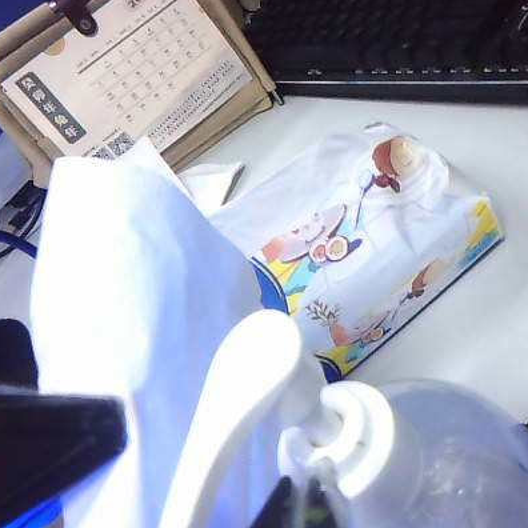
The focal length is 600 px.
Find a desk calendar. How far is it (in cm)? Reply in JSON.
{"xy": [123, 66], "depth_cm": 48.7}
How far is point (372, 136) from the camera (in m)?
0.304
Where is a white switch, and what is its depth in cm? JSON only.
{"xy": [243, 427], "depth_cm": 10.3}
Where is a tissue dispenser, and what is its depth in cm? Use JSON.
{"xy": [362, 246], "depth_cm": 28.2}
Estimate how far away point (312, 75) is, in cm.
49.4
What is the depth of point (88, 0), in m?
0.474
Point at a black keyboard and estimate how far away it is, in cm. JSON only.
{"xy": [495, 12], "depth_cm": 39.8}
